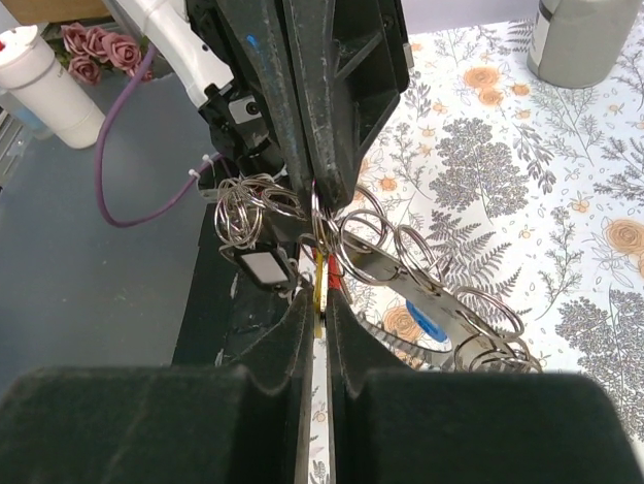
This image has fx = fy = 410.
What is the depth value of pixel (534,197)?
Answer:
43.5 cm
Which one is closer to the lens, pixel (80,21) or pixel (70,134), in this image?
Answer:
pixel (70,134)
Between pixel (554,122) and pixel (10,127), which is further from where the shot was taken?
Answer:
pixel (10,127)
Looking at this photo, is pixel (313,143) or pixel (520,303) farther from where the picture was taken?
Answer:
pixel (520,303)
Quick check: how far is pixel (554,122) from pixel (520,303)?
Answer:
24.3 cm
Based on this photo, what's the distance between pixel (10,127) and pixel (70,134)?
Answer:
20.9 cm
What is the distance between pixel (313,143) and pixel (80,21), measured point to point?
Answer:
91.7 cm
